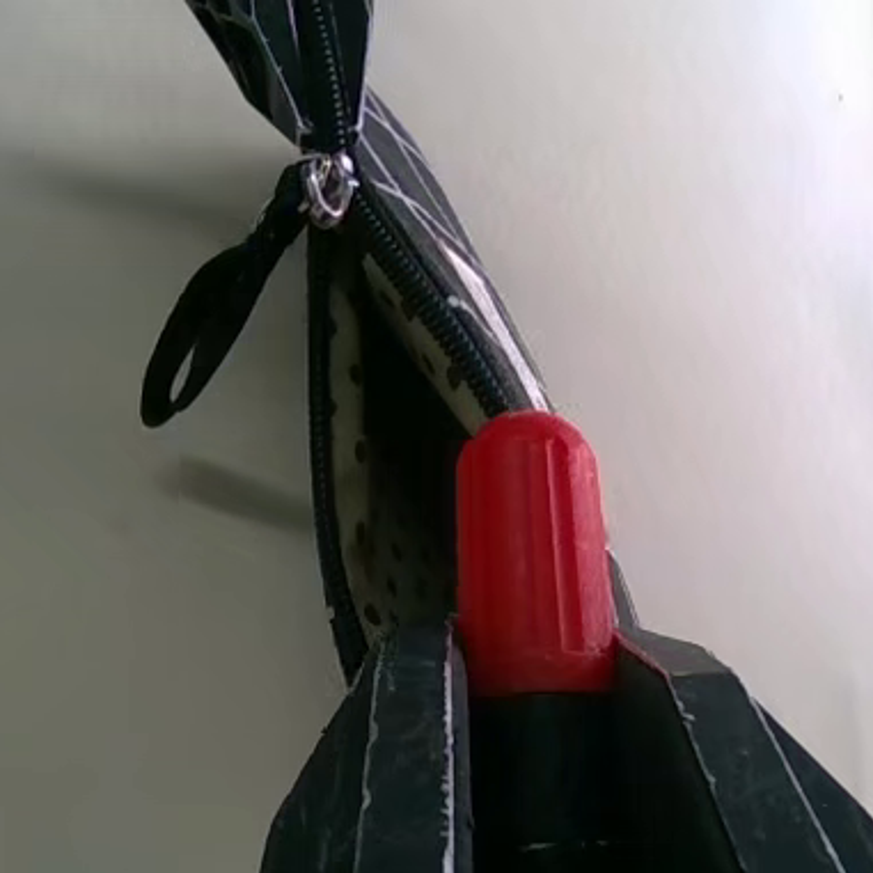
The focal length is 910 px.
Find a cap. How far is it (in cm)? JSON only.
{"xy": [535, 551], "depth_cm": 9.3}
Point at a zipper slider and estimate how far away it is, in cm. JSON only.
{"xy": [331, 189], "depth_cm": 12.5}
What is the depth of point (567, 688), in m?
0.088
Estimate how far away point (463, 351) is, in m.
0.121
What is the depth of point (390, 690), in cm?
7.7
